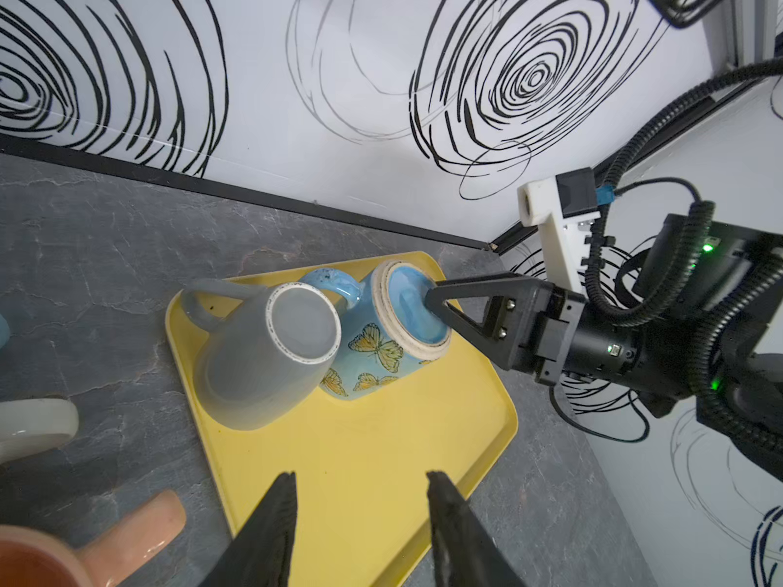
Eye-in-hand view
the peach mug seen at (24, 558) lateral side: Left.
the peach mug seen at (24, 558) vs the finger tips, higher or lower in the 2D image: Lower.
